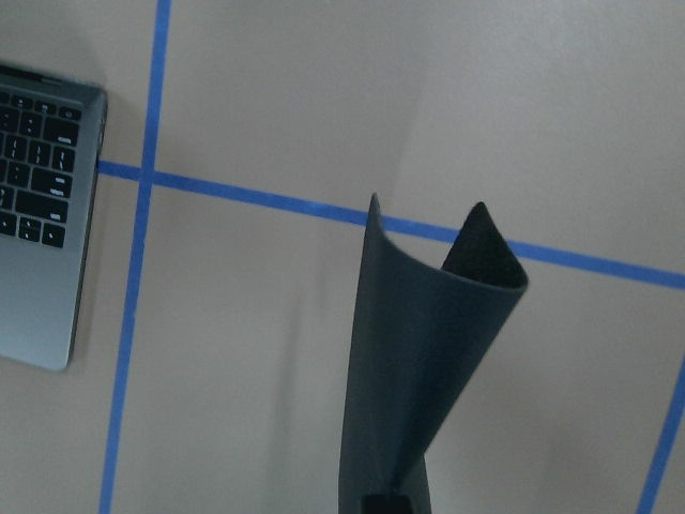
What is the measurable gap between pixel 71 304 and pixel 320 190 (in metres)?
0.207

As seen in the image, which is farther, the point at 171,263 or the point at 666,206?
the point at 171,263

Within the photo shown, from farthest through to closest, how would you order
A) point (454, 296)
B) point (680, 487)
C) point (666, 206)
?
point (680, 487), point (666, 206), point (454, 296)

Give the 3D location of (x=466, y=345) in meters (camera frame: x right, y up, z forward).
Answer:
(0.032, -0.023, 0.127)

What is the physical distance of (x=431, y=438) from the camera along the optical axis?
0.140 metres

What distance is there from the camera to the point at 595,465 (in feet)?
1.144

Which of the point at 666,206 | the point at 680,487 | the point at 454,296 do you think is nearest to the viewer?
the point at 454,296

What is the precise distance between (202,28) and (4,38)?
150mm

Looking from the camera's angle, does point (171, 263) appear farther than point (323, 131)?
Yes

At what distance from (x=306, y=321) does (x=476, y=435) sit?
14.7 centimetres

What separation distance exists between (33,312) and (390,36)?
1.081 ft

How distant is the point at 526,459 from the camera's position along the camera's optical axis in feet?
1.162

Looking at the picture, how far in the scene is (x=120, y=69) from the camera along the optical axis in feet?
1.145

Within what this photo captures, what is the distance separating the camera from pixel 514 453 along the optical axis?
35.4cm

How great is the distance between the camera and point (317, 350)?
0.361 meters

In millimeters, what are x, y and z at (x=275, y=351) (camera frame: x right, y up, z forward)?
(-50, -71, 364)

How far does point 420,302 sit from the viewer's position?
0.126m

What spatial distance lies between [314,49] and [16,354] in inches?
12.69

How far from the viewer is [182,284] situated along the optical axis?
14.39 inches

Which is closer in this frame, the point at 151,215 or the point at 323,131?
the point at 323,131

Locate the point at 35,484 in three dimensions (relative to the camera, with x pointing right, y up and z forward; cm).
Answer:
(-25.2, -18.9, 40.4)

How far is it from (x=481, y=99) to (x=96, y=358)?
34.0cm

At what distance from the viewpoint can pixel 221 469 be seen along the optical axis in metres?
0.383
